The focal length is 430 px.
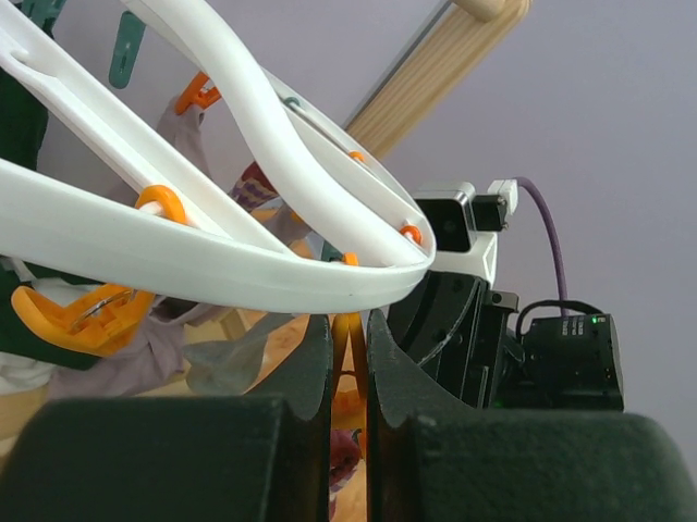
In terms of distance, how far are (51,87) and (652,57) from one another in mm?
669

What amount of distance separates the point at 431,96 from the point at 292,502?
0.401 m

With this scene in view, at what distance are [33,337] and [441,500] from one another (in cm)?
52.7

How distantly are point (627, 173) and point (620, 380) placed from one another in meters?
0.418

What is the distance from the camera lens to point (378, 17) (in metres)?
0.646

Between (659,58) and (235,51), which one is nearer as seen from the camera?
(235,51)

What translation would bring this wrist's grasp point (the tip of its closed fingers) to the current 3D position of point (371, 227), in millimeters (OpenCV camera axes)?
(7, -34, 16)

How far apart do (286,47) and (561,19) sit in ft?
1.295

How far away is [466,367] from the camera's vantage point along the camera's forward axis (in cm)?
24.9

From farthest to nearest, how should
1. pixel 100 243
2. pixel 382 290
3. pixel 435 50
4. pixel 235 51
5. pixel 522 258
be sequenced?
pixel 522 258, pixel 435 50, pixel 235 51, pixel 382 290, pixel 100 243

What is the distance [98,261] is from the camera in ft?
0.274

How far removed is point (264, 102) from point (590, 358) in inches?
9.95

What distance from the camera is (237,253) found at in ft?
0.315

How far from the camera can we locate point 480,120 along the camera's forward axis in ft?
2.288

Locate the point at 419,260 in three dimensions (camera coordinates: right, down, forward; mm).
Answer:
(25, -1, 165)

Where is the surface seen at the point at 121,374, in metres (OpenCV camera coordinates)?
(-0.279, 0.132, 0.501)

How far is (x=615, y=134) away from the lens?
0.581 meters

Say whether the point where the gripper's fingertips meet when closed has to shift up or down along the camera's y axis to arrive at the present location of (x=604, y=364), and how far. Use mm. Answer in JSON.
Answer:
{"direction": "down", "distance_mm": 45}

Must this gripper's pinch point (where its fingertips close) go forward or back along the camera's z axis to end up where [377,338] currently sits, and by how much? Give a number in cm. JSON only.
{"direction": "back", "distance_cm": 3.7}

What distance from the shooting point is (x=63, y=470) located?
1.19 inches

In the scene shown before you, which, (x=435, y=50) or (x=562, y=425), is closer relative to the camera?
(x=562, y=425)

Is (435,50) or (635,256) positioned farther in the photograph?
(635,256)

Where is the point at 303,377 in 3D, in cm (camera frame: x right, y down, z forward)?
(-1.1, 2.3, 8.7)

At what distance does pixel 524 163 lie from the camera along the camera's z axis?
66.5cm

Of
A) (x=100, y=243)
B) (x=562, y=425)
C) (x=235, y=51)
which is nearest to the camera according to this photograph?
(x=562, y=425)

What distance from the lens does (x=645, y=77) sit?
1.809 feet

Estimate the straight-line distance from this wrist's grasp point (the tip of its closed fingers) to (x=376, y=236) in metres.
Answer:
0.035
